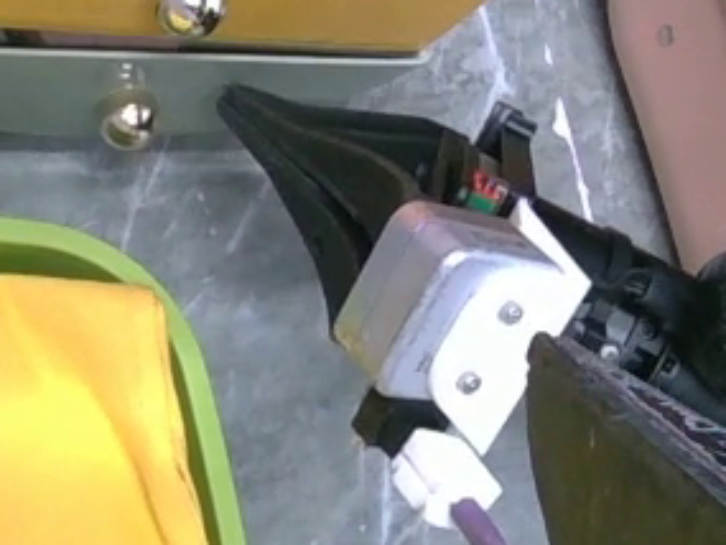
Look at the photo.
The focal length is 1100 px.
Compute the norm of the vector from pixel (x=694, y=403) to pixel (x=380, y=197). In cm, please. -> I get 10.4 cm.
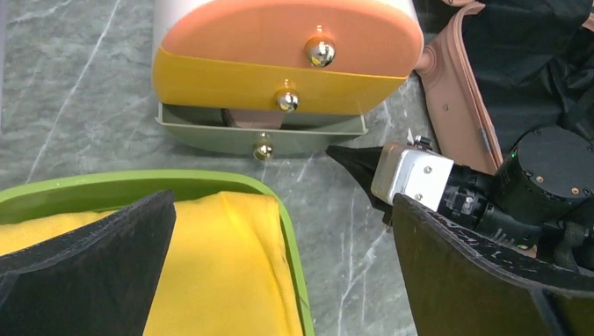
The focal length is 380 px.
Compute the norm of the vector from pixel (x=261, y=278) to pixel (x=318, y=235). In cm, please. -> I get 14.0 cm.
